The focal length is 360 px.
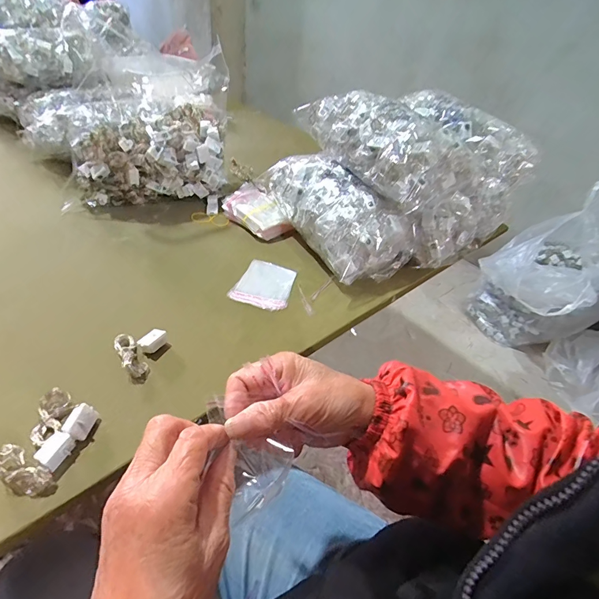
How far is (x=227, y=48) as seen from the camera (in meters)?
2.289

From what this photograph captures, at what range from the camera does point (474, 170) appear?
1.710ft

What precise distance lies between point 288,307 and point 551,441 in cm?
30.7

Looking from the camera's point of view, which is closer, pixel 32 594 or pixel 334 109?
pixel 32 594

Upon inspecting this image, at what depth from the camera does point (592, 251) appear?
1.160m

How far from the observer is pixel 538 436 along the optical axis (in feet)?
0.912

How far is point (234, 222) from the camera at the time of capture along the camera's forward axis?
0.629m

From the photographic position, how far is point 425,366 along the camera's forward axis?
1.176 m

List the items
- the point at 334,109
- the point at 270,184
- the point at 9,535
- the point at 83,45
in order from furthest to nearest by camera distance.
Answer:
the point at 83,45 → the point at 270,184 → the point at 334,109 → the point at 9,535

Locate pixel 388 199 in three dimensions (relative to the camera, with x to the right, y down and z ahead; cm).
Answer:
(13.0, -14.6, 53.4)

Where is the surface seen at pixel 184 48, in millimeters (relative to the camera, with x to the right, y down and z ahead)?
(-666, -1457, 2120)

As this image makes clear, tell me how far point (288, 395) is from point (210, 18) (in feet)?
8.793

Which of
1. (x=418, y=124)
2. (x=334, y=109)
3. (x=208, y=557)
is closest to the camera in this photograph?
(x=208, y=557)

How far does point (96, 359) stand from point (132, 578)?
0.859 feet

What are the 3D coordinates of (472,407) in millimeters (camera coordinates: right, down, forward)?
(134, 83, 282)

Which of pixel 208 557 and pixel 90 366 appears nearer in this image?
pixel 208 557

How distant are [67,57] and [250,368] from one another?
0.942 m

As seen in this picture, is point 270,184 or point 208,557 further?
point 270,184

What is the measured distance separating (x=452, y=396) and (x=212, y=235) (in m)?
0.449

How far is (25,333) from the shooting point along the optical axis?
39.2 cm

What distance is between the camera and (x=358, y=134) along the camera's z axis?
533 millimetres

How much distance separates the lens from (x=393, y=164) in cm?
49.0

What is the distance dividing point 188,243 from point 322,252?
209mm
